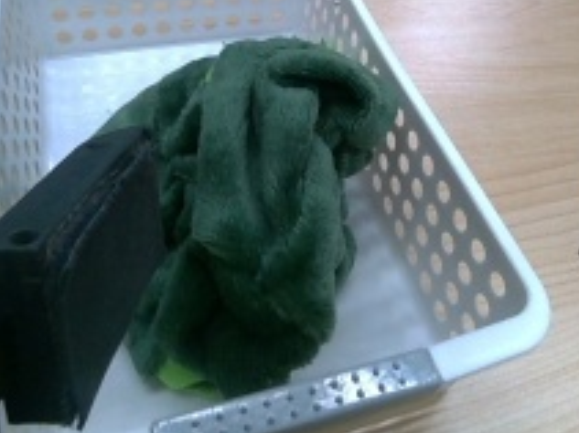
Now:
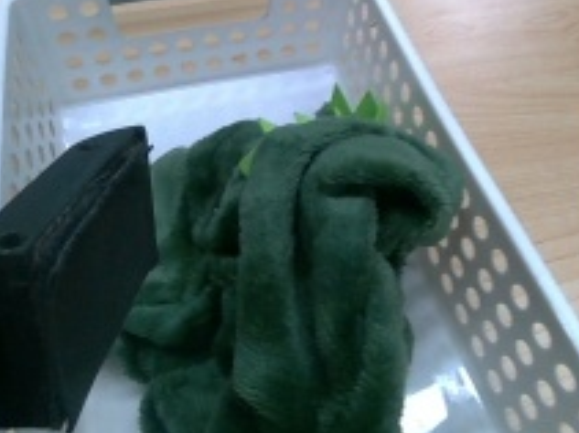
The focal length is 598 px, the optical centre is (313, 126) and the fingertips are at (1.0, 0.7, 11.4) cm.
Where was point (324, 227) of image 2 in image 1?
[272, 105]
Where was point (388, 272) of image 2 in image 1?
[327, 155]
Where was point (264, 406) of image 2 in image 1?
[217, 246]
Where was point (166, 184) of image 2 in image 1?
[139, 113]
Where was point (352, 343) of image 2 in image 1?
[293, 196]
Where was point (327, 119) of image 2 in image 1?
[282, 40]
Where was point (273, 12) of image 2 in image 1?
out of view
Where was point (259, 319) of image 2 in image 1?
[215, 178]
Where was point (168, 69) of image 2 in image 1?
[145, 29]
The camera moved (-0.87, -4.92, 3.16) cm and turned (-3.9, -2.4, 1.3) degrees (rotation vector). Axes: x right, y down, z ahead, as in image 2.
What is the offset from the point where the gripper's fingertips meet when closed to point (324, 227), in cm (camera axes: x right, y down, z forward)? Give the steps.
Match in image 1: (272, 105)
Lens distortion: small
Corrected for the turn = (272, 105) rotated by (3.9, 2.4, -1.3) degrees = (296, 65)
Shift in y = 65 - 227 = -162 px
Pixels from centre = 65 - 126 = -61 px
Depth = (focal length · move down - pixels from centre · move ahead) / shift = (598 · (-4.92) - (-61) · 3.16) / (-162) = (-2942.16 - (-192.76)) / (-162) = -2749.4 / (-162) = 17.0 cm
Right of the camera = (x - centre x) · depth / focal length = (324 - 313) · 17.0 / 598 = 0.3 cm
Down from the camera = (y - centre y) · depth / focal length = (227 - 126) · 17.0 / 598 = 2.9 cm
Offset = (right, down, depth) - fingertips = (0.3, 2.9, 17.0) - (1.0, 0.7, 11.4) = (-0.7, 2.2, 5.6) cm
Is that point where the fingertips would close? no
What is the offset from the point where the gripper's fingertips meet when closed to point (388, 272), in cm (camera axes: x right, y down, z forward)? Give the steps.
Match in image 1: (327, 155)
Lens distortion: small
Corrected for the turn = (327, 155) rotated by (3.9, 2.4, -1.3) degrees = (352, 114)
Shift in y = 114 - 272 = -158 px
Pixels from centre = 114 - 126 = -12 px
Depth = (focal length · move down - pixels from centre · move ahead) / shift = (598 · (-4.92) - (-12) · 3.16) / (-158) = (-2942.16 - (-37.92)) / (-158) = -2904.24 / (-158) = 18.4 cm
Right of the camera = (x - centre x) · depth / focal length = (388 - 313) · 18.4 / 598 = 2.3 cm
Down from the camera = (y - centre y) · depth / focal length = (272 - 126) · 18.4 / 598 = 4.5 cm
Offset = (right, down, depth) - fingertips = (2.3, 4.5, 18.4) - (1.0, 0.7, 11.4) = (1.3, 3.8, 7.0) cm
Is that point where the fingertips would close? no
